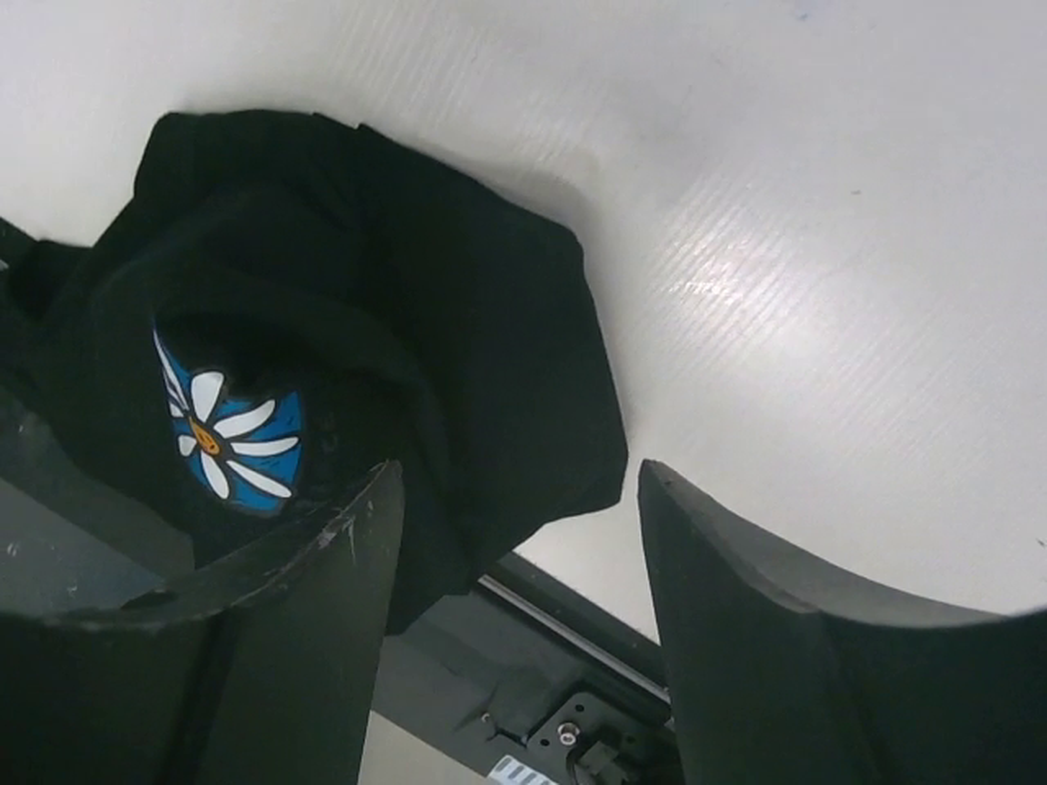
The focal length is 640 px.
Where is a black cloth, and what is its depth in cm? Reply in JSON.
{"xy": [413, 306], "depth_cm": 30.5}
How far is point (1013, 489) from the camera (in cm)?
31.9
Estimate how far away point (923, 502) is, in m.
0.33
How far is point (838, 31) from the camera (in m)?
0.26
